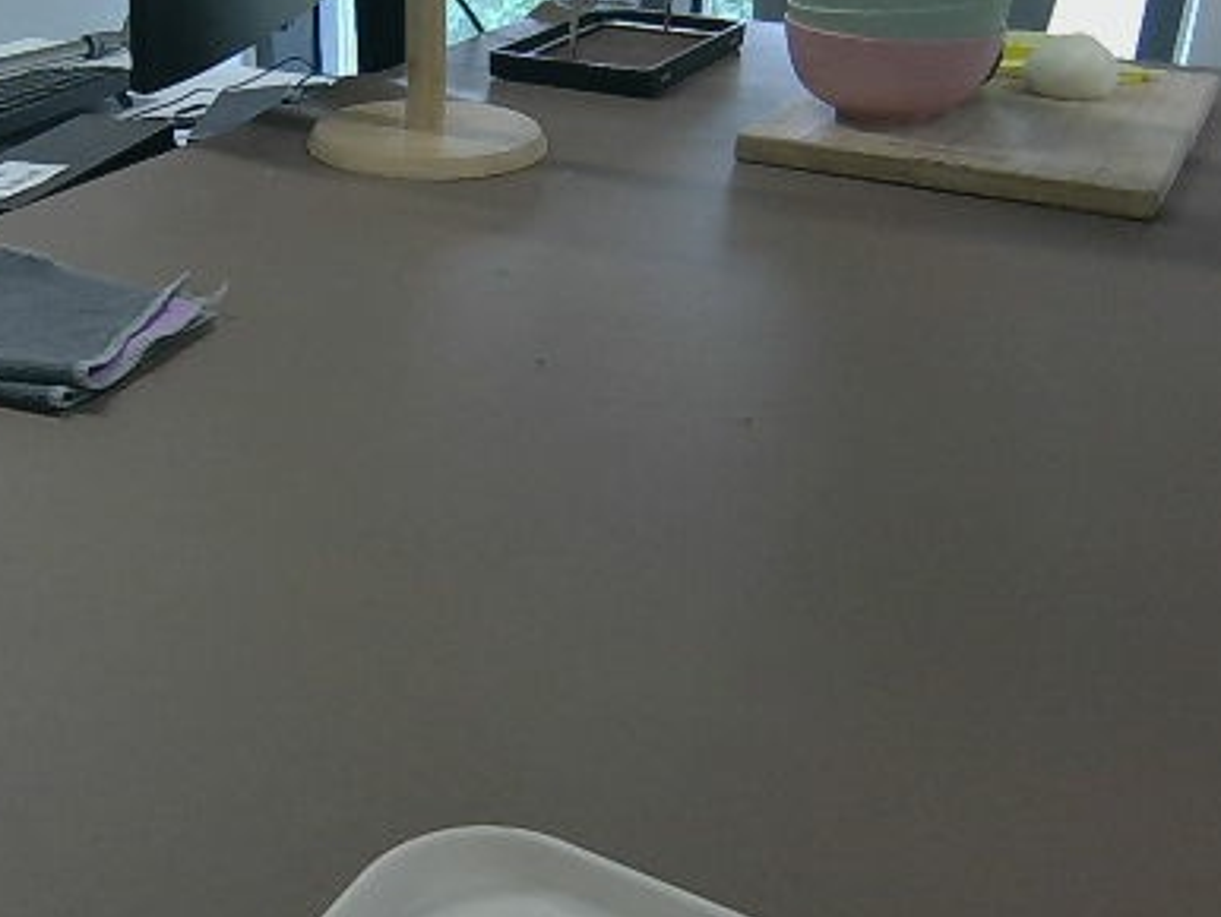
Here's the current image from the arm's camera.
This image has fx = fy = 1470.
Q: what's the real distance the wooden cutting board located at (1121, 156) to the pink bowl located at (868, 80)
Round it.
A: 6 inches.
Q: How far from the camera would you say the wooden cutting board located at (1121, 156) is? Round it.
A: 33 inches.
